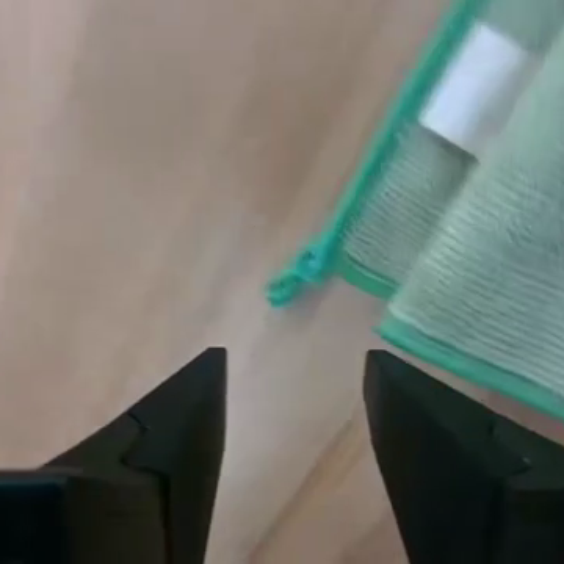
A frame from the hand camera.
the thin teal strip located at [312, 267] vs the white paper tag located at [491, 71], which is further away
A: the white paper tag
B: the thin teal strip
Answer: B
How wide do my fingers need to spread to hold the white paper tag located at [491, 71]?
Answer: 1.9 centimeters
